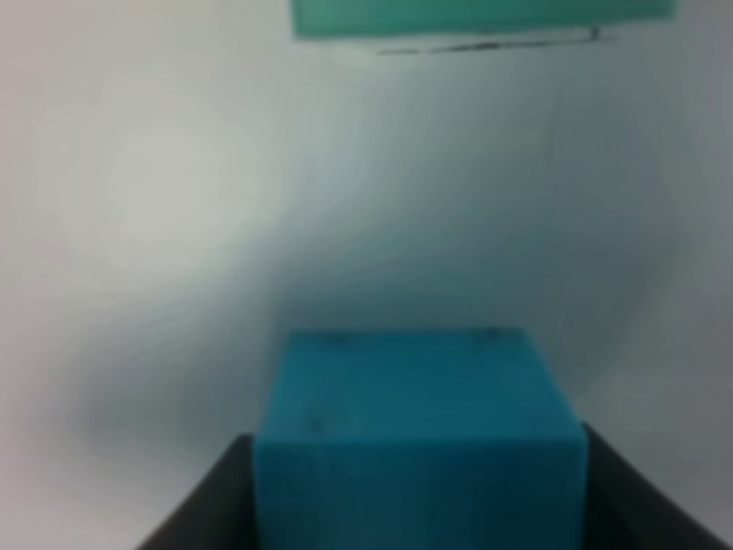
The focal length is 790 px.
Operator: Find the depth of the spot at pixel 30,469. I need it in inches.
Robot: around 5.2 inches
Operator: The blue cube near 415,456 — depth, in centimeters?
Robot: around 10.1 centimeters
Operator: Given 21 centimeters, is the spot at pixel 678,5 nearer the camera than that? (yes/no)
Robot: yes
